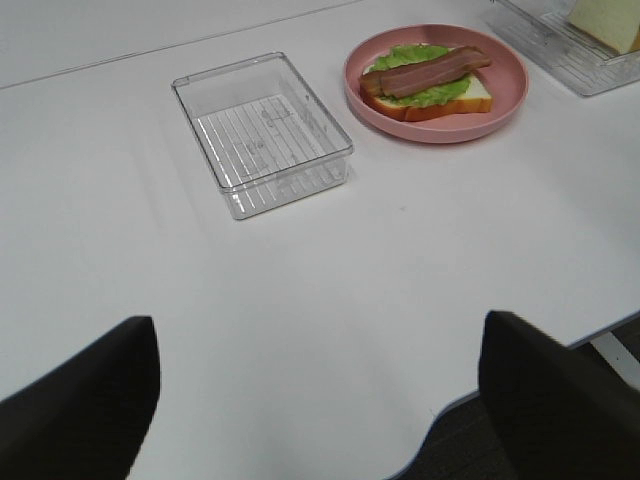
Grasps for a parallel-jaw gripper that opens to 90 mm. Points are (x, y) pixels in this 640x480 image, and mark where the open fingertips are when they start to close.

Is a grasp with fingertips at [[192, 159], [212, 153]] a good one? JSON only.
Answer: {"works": true}

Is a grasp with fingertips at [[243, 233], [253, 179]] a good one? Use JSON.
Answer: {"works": true}

